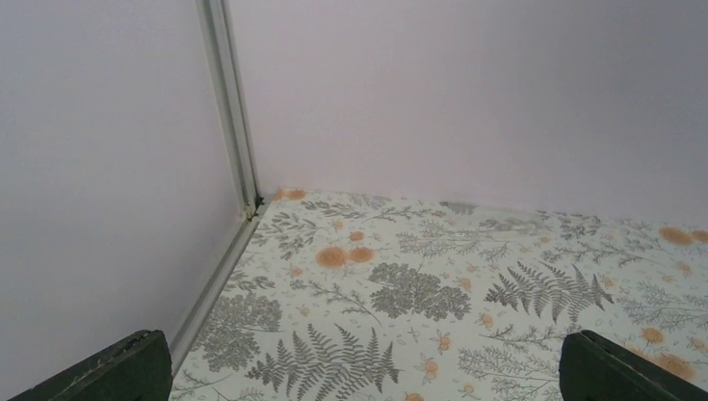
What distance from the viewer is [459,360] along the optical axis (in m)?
0.44

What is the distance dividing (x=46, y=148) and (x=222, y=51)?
290 millimetres

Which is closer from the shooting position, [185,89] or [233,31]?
[185,89]

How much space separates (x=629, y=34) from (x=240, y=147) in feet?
1.76

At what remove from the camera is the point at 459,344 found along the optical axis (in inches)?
17.85

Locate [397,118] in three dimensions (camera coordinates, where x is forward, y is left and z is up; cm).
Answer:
(59.7, -6.2, 11.7)

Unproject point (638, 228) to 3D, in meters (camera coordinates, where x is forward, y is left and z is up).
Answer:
(0.604, -0.419, -0.042)

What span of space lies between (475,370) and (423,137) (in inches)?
12.72

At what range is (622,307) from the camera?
48.9 centimetres

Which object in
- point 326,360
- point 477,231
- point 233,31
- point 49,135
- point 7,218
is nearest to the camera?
point 7,218

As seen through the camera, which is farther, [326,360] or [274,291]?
[274,291]

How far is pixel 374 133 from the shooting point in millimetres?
617

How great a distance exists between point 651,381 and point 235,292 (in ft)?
1.63

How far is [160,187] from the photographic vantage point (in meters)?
0.47

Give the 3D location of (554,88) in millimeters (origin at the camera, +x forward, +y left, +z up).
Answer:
(534, -259, 145)

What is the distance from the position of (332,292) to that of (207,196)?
22.4 cm

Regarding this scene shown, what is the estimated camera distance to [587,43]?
0.50m

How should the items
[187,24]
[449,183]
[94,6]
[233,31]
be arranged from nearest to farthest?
[94,6], [187,24], [233,31], [449,183]

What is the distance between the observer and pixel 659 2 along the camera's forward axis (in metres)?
0.46

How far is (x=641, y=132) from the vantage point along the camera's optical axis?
547 mm

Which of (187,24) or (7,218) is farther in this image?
(187,24)

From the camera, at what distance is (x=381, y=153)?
2.083 ft

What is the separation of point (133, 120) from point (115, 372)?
0.40 meters
